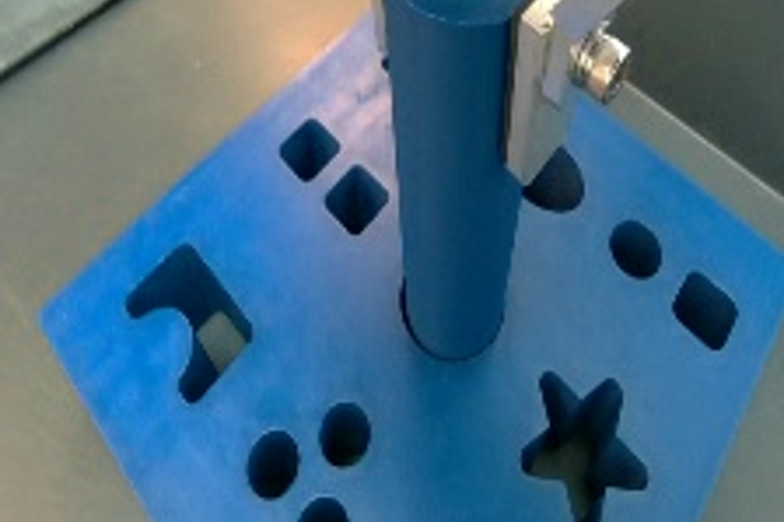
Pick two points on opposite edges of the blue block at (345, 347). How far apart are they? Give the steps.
Physical size: about 24.4 cm
Endpoints: (109, 249), (704, 496)
Apparent size = sqrt((704 - 109)^2 + (496 - 249)^2) = 644 px
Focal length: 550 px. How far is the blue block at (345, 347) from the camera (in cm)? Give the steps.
Depth = focal length * physical size / apparent size = 550 * 24.4 / 644 = 20.8 cm
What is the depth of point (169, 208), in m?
0.239
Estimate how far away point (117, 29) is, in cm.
36.4
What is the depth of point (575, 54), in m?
0.108
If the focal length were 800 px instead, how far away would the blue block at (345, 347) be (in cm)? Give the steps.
Depth = focal length * physical size / apparent size = 800 * 24.4 / 644 = 30.3 cm
